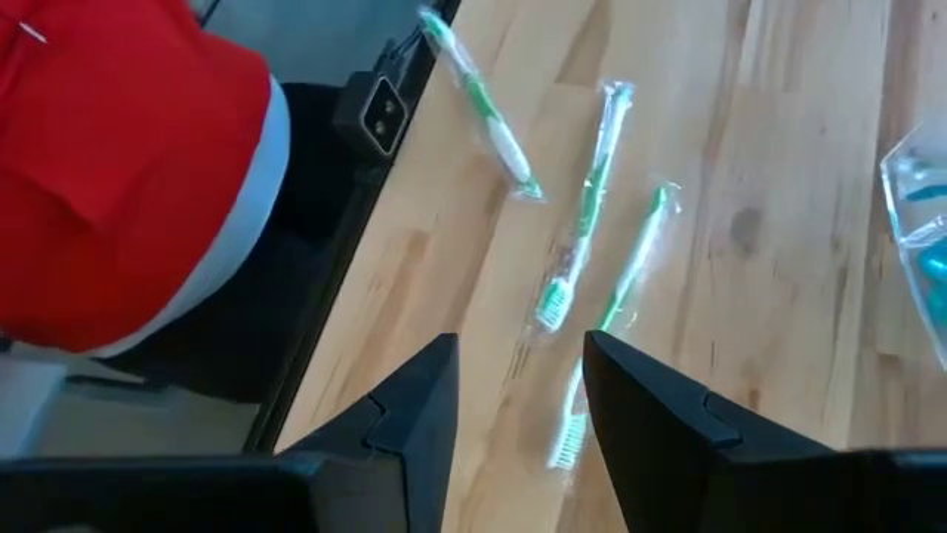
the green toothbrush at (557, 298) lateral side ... right
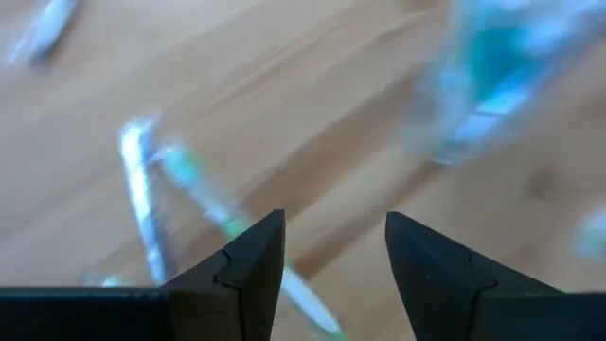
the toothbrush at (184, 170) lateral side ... left
